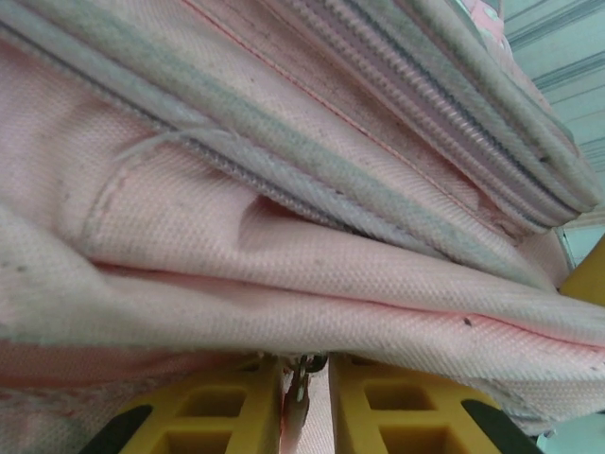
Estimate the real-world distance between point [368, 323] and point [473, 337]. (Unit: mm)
18

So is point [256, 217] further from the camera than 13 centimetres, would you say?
No.

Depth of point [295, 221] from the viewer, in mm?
67

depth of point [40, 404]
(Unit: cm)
7

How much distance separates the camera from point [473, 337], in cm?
6

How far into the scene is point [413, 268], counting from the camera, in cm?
6

